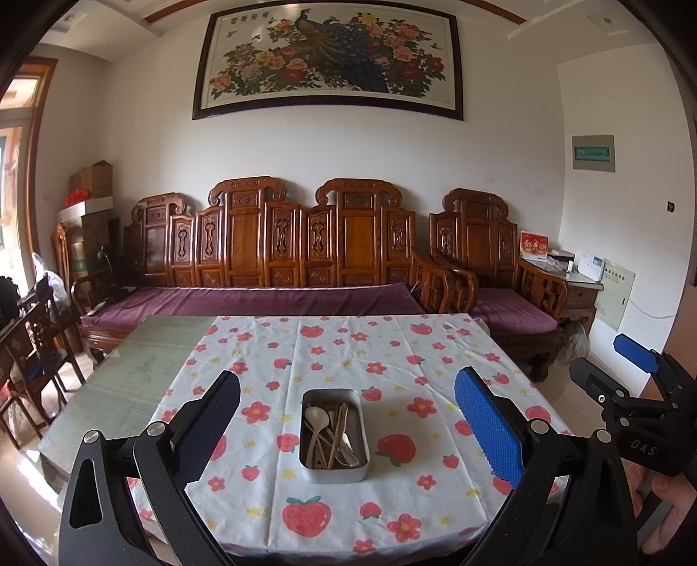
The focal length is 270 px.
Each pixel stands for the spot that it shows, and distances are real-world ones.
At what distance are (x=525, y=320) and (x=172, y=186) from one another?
7.656ft

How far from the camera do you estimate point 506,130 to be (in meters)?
1.413

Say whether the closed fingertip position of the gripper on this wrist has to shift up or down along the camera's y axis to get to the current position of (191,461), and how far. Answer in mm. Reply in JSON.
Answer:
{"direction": "down", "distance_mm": 20}

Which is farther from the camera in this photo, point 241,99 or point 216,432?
point 241,99

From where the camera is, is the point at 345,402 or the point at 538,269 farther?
the point at 538,269

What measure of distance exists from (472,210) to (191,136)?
197.0 centimetres

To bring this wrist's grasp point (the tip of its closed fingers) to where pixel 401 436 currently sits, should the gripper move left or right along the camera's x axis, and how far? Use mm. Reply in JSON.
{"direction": "right", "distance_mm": 112}

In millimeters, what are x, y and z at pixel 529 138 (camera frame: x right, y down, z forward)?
(1378, -1204, 1424)

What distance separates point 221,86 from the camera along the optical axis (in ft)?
3.983

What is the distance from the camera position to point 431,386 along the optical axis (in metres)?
0.648

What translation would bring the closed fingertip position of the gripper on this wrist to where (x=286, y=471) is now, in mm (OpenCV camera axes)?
(-113, 290, 280)

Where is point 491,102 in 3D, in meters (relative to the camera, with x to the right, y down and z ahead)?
(1.023, -1.385, 1.333)

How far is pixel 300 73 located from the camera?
123.8 cm

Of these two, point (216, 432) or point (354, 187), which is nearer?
point (216, 432)

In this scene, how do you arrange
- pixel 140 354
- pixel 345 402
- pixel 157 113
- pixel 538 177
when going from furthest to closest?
pixel 538 177 → pixel 157 113 → pixel 140 354 → pixel 345 402

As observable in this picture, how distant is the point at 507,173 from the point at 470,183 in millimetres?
339

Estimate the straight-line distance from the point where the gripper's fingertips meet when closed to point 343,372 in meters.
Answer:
0.599

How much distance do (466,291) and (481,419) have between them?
4.105ft

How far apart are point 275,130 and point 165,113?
35.58 inches

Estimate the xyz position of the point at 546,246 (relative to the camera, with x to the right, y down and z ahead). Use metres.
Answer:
(1.514, -0.378, 1.604)

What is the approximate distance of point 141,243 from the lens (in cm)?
148.9

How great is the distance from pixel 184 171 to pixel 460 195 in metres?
1.864

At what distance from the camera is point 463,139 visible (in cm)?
145.3

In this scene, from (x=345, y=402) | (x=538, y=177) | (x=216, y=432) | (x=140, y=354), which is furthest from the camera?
(x=538, y=177)

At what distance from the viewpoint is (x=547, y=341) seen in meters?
1.178

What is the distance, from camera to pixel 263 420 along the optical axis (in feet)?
1.729

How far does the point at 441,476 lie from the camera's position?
1.310 ft
